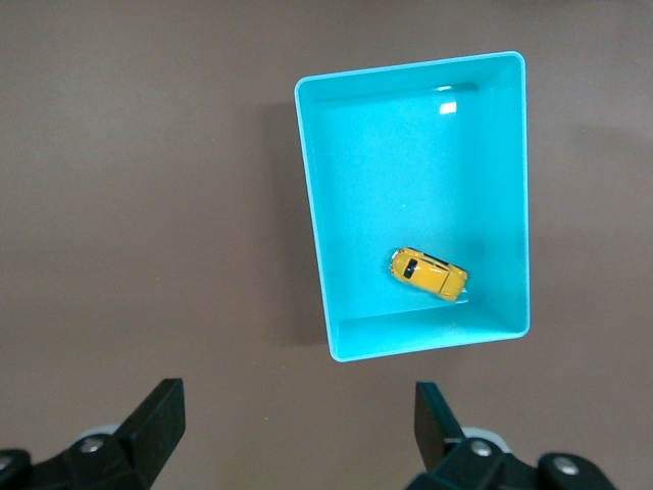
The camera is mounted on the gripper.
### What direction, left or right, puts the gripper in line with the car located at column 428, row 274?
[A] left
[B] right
[B] right

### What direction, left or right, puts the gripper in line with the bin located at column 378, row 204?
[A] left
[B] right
[B] right

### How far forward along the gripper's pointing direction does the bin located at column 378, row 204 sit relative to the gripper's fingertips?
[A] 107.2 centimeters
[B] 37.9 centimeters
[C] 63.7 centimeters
[B] 37.9 centimeters

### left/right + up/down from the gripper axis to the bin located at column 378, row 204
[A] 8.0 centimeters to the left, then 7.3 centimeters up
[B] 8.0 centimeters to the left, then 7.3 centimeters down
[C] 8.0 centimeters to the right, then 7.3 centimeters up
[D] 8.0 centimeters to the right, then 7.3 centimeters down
[C] 8.0 centimeters to the right, then 7.3 centimeters up

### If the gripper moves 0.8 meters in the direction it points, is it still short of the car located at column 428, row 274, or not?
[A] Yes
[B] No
[B] No

